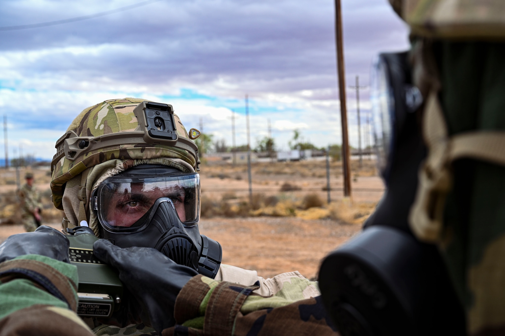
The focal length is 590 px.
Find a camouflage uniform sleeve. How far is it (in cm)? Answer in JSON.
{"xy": [244, 311], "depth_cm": 70.4}
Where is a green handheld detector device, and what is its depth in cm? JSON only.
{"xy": [93, 277], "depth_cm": 79.6}
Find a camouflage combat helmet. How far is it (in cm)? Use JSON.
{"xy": [114, 150], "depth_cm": 108.9}
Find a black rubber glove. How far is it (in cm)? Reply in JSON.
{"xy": [145, 283], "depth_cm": 77.4}
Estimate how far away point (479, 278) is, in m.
0.45
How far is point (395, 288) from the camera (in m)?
0.47
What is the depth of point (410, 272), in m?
0.47
